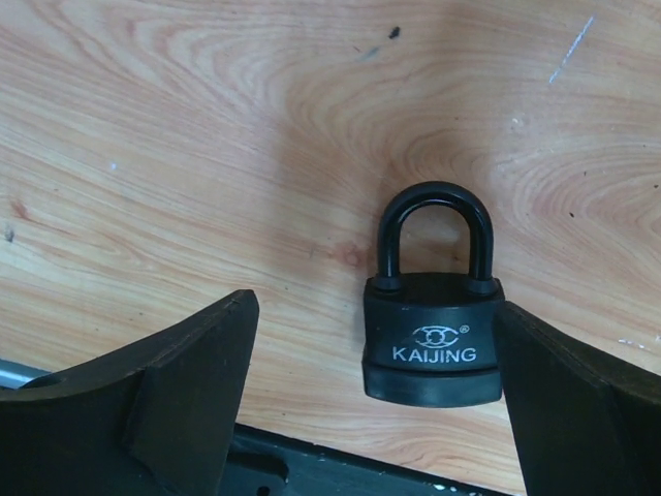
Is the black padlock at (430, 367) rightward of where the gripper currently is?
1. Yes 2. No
1. Yes
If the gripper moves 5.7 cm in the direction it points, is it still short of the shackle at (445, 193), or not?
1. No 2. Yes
1. No
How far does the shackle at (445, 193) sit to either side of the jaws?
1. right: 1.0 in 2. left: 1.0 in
1. right: 1.0 in
